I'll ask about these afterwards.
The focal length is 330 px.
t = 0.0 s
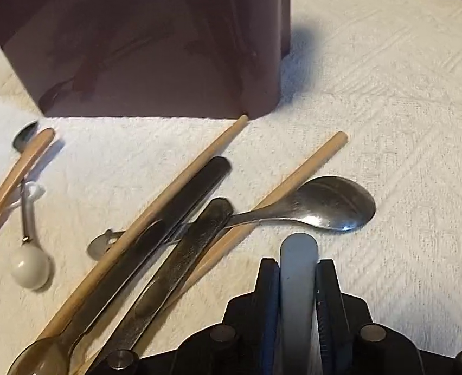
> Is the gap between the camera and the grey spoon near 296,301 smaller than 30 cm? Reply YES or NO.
YES
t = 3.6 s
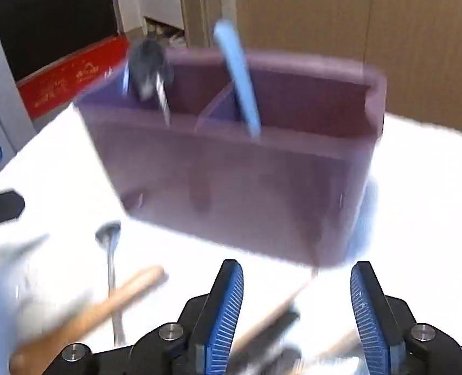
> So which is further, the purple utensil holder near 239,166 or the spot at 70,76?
The spot at 70,76.
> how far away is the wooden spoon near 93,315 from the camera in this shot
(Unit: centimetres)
20 cm, roughly.
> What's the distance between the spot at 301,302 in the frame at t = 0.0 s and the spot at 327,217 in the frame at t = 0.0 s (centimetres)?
roughly 4 cm
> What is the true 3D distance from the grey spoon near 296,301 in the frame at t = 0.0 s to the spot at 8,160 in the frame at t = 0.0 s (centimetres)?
Close to 21 cm.
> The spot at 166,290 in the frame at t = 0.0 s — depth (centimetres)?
Estimated at 13 cm.
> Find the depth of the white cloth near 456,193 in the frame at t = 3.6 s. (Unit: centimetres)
I'd say 24 cm.
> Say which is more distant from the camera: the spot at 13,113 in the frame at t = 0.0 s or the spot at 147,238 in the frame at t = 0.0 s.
It's the spot at 13,113 in the frame at t = 0.0 s.
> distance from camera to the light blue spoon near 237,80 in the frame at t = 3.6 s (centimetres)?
The depth is 21 cm.
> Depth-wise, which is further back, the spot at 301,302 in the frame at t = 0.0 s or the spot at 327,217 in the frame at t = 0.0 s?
My answer is the spot at 327,217 in the frame at t = 0.0 s.
